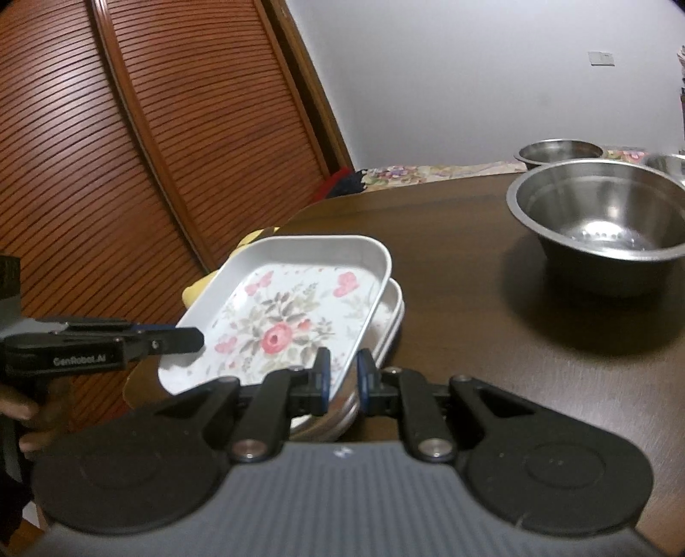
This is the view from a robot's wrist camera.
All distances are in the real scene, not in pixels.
Query: What's the length of the vector from point (462, 271) to point (521, 276)? No need to be exact. Don't use digits.
Result: five centimetres
Query: Looking at this photo, what's the depth of point (462, 271)? No need to be exact. Don't use digits.
Result: twenty-six centimetres
Query: Please tell me the depth of point (479, 26) as seen from the camera. No need to be exact. Don't use digits.
Result: one hundred twenty-eight centimetres
Query: Along the viewing direction, how far away is point (343, 326)? No need to be exact. Don't use digits.
Result: seventeen centimetres
Query: How far into the scene is point (396, 78), counting from the camera? No need to be exact. Don't use digits.
Result: one hundred seventy-six centimetres
Query: Judging from the image, how far is point (244, 365) from point (259, 32)? No need to be exact. Don't use digits.
Result: one hundred thirty-three centimetres
